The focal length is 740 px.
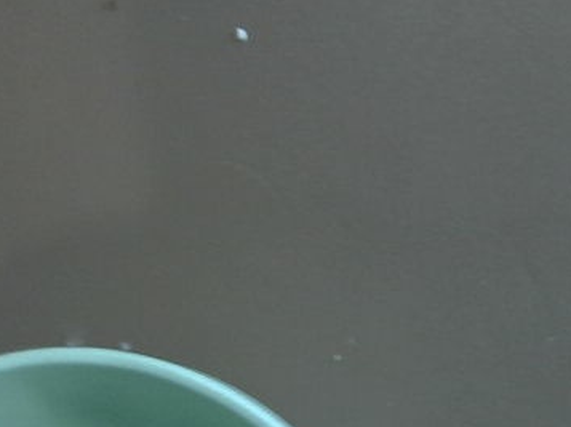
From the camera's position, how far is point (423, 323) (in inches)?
7.52

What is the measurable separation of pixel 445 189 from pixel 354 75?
3.8 centimetres

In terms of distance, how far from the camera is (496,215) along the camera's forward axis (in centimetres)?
19.1

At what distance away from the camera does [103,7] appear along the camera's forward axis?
0.206 m

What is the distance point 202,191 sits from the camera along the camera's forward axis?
20.0cm

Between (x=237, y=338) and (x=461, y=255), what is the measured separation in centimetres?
6.3

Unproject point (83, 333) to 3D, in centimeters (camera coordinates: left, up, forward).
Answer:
(5.5, -3.3, 20.1)

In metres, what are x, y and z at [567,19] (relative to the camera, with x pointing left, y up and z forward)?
(-0.072, 0.049, 0.192)

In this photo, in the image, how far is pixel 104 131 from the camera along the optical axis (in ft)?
0.668

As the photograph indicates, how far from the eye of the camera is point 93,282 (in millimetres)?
202

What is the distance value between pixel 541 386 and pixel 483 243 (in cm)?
4.0

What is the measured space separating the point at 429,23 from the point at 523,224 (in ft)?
0.190

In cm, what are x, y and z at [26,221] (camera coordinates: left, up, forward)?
(7.1, -0.2, 20.5)

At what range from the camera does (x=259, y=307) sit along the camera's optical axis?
0.643 ft

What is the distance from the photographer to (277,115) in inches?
7.82

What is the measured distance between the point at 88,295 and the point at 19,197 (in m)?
0.033

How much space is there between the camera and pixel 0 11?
0.685 feet

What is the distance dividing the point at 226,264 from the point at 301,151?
3.6 centimetres
